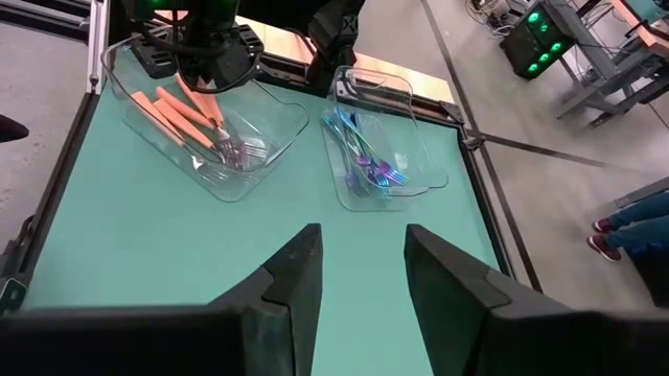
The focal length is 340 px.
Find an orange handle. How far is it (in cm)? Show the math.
Pixel: (168, 111)
Opposite edges: (156, 101), (210, 148)
Size in pixels = √((210 - 156)² + (148 - 101)²) = 72 px
Real size ≈ 11.6 cm
Depth = focal length · real size / size in pixels = 340 · 11.6 / 72 = 54.8 cm
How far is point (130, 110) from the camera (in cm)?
52.5
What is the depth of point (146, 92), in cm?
54.9
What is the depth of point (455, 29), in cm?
314.2
